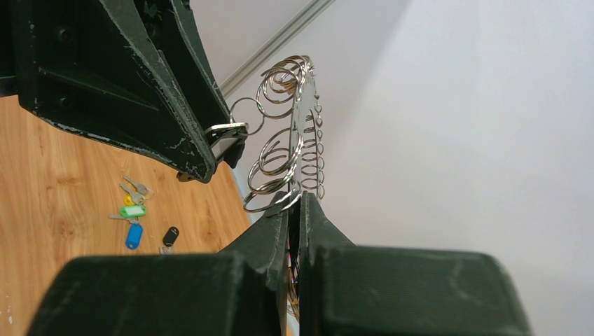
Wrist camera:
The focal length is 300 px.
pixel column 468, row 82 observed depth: 62.2 cm
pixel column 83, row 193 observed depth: 48.4 cm
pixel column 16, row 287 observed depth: 35.8 cm
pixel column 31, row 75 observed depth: 11.7 cm
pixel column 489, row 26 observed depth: 62.0 cm
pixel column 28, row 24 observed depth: 10.8 cm
